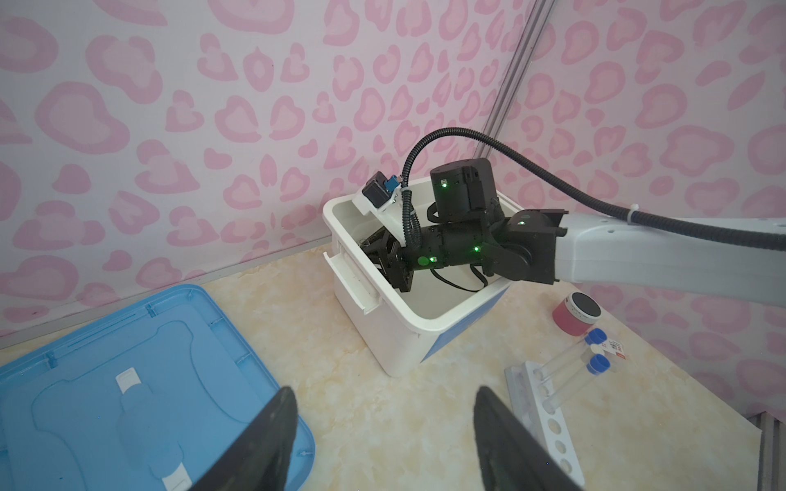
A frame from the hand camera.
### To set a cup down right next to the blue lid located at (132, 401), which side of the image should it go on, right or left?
left

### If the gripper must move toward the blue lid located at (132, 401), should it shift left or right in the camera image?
left

